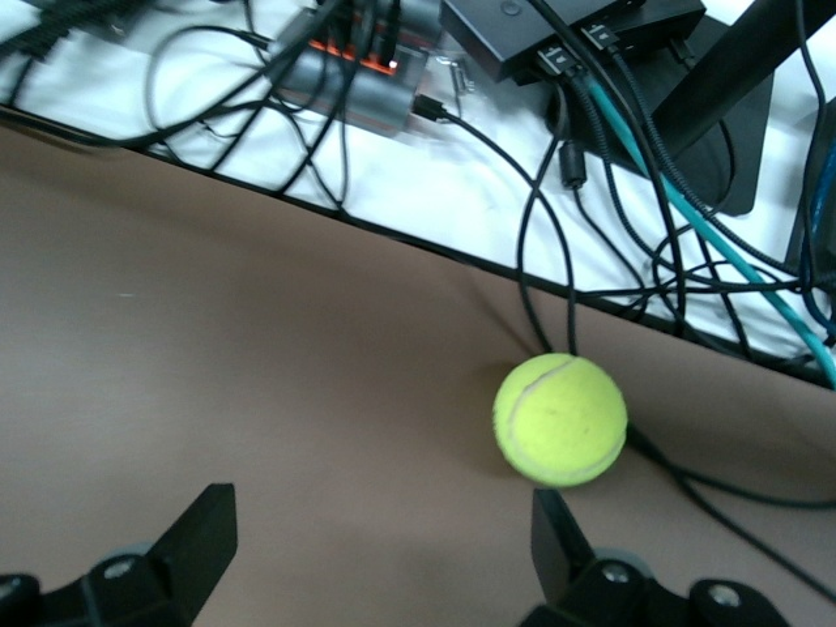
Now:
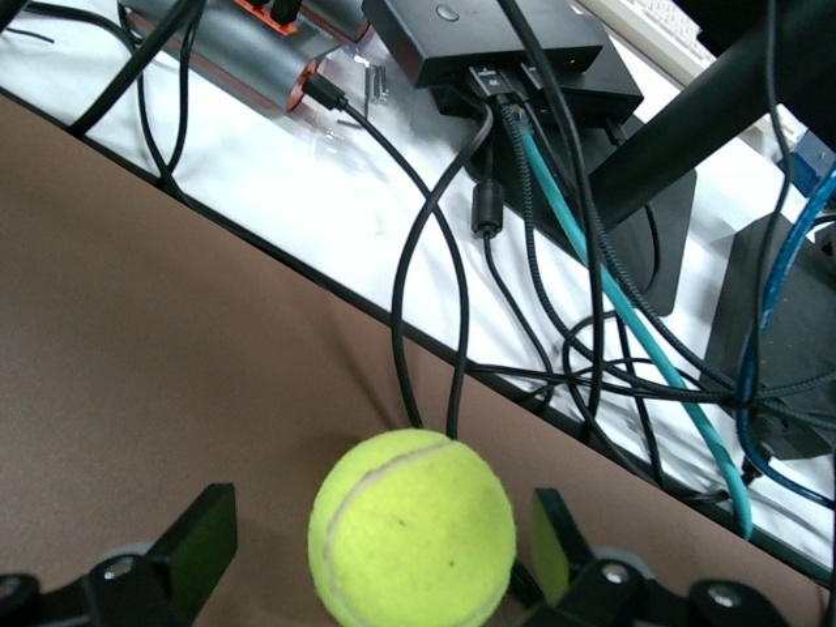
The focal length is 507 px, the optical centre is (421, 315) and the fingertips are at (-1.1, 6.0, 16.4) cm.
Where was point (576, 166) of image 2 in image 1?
[640, 111]
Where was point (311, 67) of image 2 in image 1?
[416, 93]
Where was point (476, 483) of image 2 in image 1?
[595, 383]
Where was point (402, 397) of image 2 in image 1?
[534, 330]
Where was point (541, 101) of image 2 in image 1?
[604, 56]
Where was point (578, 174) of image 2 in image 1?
[642, 117]
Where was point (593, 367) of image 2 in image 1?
[677, 278]
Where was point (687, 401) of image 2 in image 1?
[763, 290]
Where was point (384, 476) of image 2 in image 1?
[537, 387]
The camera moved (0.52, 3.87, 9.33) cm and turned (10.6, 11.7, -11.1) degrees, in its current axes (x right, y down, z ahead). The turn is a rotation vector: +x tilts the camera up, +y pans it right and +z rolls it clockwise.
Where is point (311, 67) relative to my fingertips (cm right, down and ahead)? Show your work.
Match in image 1: (416, 93)
Lens distortion: small
Without the rotation = (416, 93) rotated by (-10.6, -11.7, 11.1) degrees = (347, 188)
Parallax in y = 188 - 67 = 121 px
Pixels from centre = 188 - 315 = -127 px
Depth = (focal length × move down - pixels from centre × move ahead) / parallax = (507 × 3.87 - (-127) × 9.33) / 121 = (1962.09 - (-1184.91)) / 121 = 3147 / 121 = 26.0 cm
Right of the camera = (x - centre x) × depth / focal length = (311 - 421) × 26.0 / 507 = -5.6 cm
Down from the camera = (y - centre y) × depth / focal length = (67 - 315) × 26.0 / 507 = -12.7 cm
Offset = (right, down, depth) - fingertips = (-5.6, -12.7, 26.0) - (-1.1, 6.0, 16.4) = (-4.5, -18.7, 9.6) cm
If I closed now, would that point be between the fingertips? no
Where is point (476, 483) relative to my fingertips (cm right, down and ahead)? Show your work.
Match in image 1: (595, 383)
Lens distortion: small
Without the rotation = (595, 383) rotated by (-10.6, -11.7, 11.1) degrees = (466, 499)
Parallax in y = 499 - 483 = 16 px
Pixels from centre = 499 - 315 = 184 px
Depth = (focal length × move down - pixels from centre × move ahead) / parallax = (507 × 3.87 - 184 × 9.33) / 16 = (1962.09 - 1716.72) / 16 = 245.37 / 16 = 15.3 cm
Right of the camera = (x - centre x) × depth / focal length = (476 - 421) × 15.3 / 507 = 1.7 cm
Down from the camera = (y - centre y) × depth / focal length = (483 - 315) × 15.3 / 507 = 5.1 cm
Offset = (right, down, depth) - fingertips = (1.7, 5.1, 15.3) - (-1.1, 6.0, 16.4) = (2.8, -0.9, -1.1) cm
If I closed now, would that point be between the fingertips? maybe
